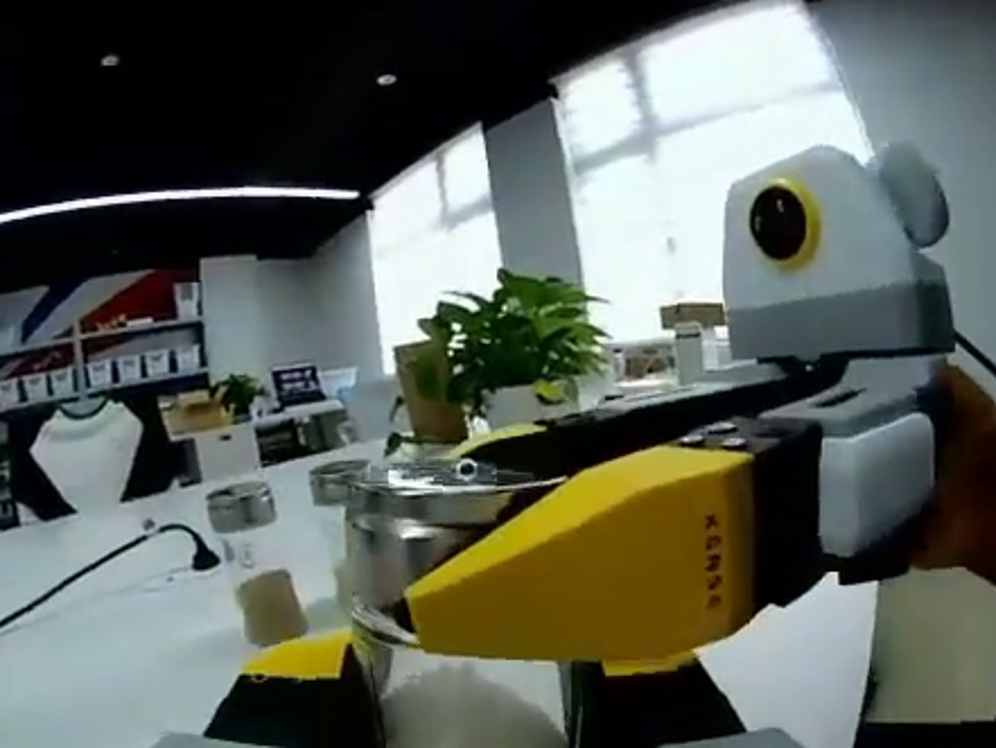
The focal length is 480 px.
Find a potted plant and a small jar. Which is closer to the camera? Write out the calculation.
Potted plant: pixel (518, 342), depth ≈ 90.2 cm
Small jar: pixel (242, 507), depth ≈ 31.4 cm
Compare the depths: 31.4 < 90.2
Closer to the camera: small jar
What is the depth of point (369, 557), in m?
0.074
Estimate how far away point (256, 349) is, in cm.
487.8
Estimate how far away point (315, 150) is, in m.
3.314
